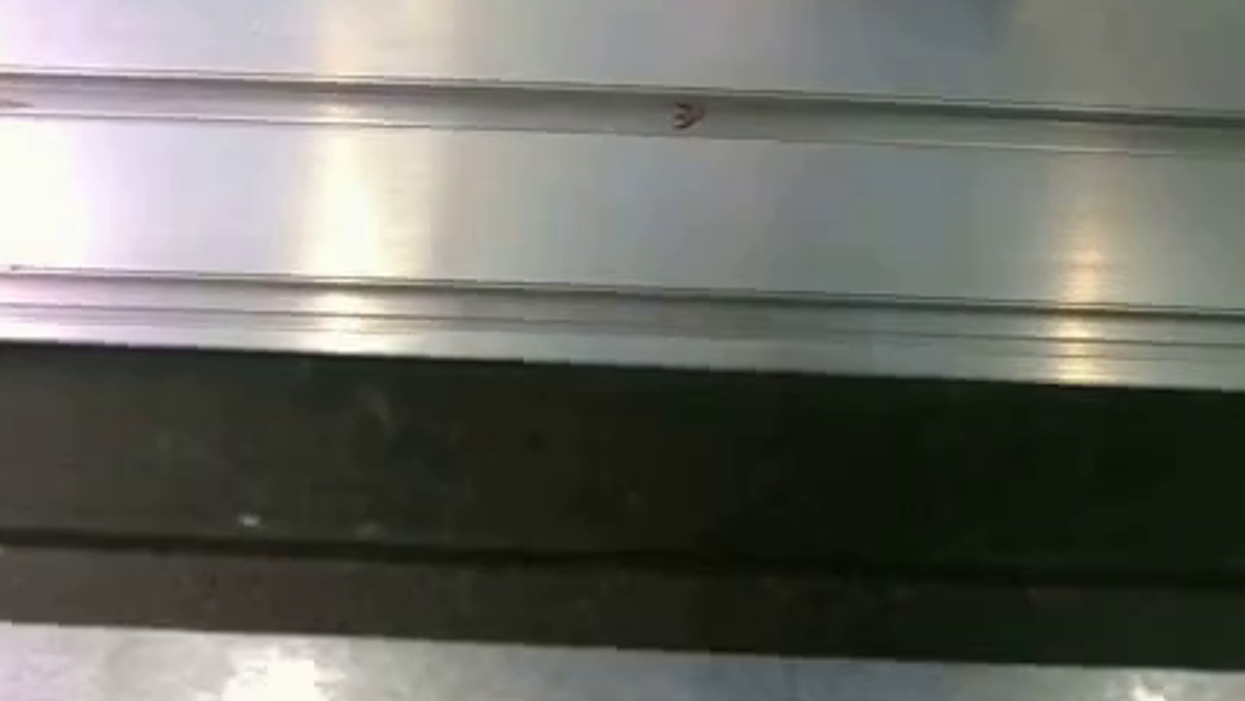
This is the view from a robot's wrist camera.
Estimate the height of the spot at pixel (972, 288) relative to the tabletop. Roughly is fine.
0 inches.

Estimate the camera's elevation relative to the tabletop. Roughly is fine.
9 inches.

